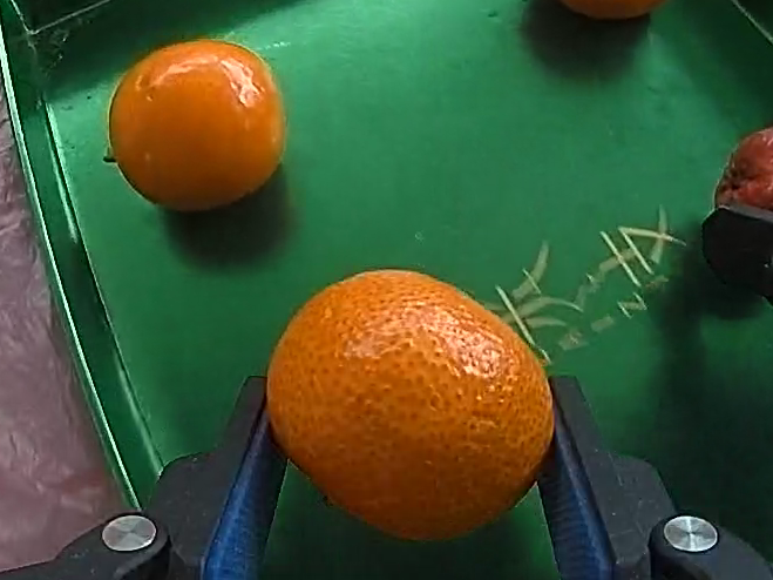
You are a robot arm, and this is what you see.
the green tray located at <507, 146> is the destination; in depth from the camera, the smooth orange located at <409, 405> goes farther
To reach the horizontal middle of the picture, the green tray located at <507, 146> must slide left.
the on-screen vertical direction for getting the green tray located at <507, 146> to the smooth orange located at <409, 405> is down
